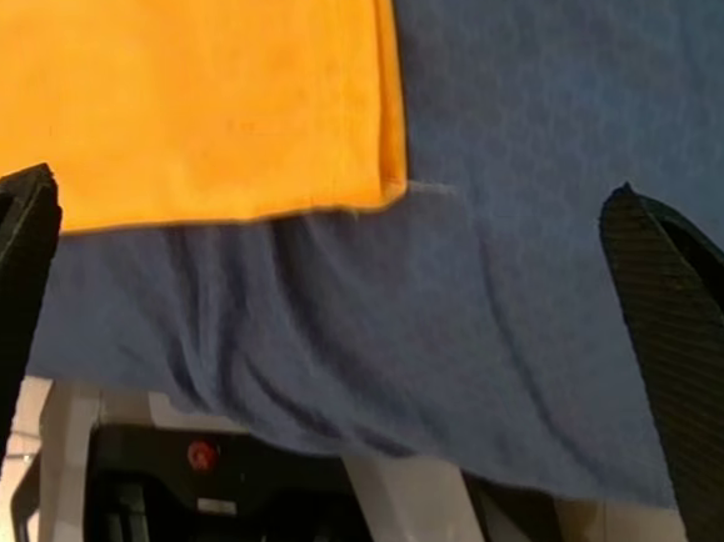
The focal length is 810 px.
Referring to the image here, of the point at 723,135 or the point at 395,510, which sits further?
the point at 395,510

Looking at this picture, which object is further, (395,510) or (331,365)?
(395,510)

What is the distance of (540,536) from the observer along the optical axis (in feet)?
2.259

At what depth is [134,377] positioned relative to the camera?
0.343 m

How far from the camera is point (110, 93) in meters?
0.282

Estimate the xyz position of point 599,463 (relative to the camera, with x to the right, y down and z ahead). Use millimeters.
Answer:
(75, 62, 273)

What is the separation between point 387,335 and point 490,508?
408 mm

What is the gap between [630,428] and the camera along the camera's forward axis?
0.257m

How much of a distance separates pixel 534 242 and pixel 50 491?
0.698 metres

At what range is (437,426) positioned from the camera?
286 mm

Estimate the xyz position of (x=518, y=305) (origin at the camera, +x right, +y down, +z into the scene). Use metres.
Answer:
(0.045, 0.010, 0.248)

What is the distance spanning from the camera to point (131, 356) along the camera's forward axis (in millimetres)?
329

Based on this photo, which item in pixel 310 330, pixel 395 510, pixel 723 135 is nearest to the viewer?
pixel 723 135

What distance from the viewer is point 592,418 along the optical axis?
260mm

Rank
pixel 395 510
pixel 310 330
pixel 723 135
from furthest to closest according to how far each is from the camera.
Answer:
pixel 395 510 > pixel 310 330 > pixel 723 135

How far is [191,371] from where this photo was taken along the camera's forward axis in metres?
0.309

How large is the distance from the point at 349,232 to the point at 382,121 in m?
0.039

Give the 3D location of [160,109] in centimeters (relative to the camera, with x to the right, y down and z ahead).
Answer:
(-7.0, -5.7, 27.3)

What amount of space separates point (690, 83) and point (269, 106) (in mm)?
119

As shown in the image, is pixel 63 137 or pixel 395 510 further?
pixel 395 510

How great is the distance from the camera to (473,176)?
9.51 inches

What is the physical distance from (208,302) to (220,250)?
0.025 meters

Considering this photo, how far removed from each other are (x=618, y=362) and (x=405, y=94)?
0.327 ft
